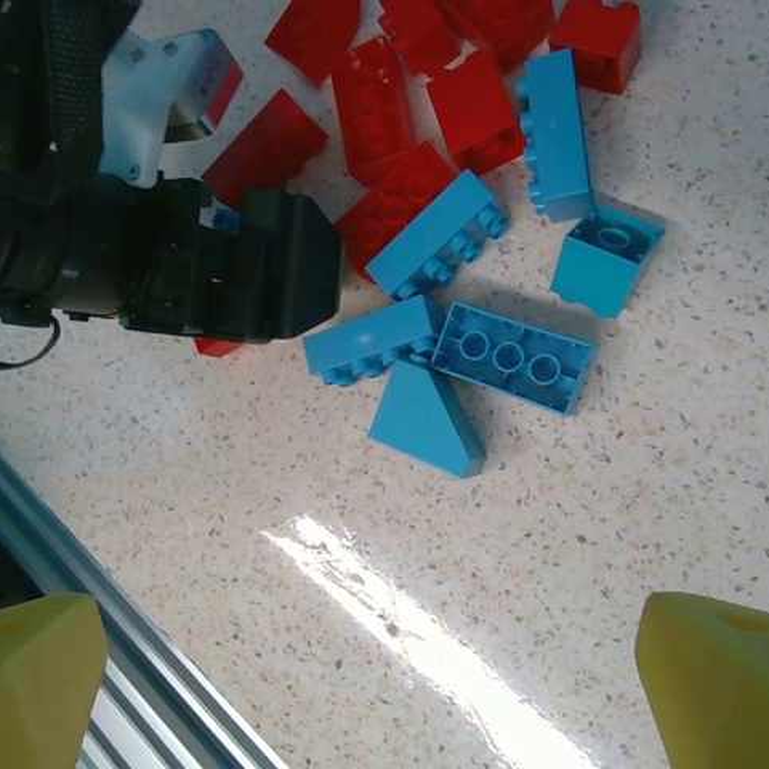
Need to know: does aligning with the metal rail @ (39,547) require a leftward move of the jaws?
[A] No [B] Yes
[B]
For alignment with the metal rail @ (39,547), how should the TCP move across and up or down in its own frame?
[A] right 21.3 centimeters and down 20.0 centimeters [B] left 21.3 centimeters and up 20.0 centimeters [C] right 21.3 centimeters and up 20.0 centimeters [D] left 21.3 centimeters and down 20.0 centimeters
[D]
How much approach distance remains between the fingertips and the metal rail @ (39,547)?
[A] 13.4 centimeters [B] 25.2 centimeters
[B]
